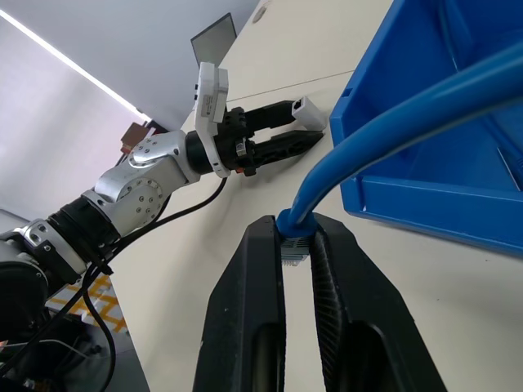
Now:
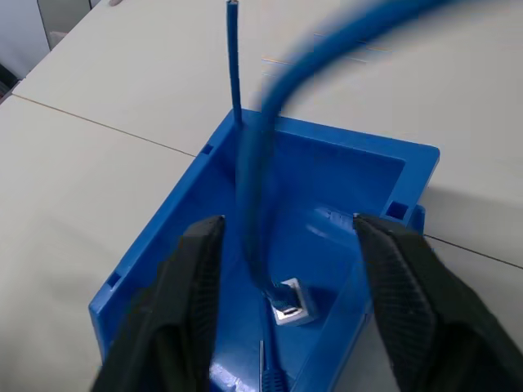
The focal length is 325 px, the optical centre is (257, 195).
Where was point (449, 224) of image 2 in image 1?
out of view
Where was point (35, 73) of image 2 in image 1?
hidden
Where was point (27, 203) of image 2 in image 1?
hidden
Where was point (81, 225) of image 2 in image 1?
hidden
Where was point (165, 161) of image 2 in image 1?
[332, 88]
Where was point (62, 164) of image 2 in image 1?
hidden
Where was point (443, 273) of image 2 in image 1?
on the gripper
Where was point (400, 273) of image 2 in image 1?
on the gripper
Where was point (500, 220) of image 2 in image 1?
out of view
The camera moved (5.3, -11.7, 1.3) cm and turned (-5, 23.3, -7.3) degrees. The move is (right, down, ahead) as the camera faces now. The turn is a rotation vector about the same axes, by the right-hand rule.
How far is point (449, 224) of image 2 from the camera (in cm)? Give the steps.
Same point in image 1: out of view, so can't triangulate
Depth ≈ 21.7 cm
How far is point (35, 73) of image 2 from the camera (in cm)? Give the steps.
Same point in image 1: hidden, so can't triangulate
Depth ≈ 64.2 cm
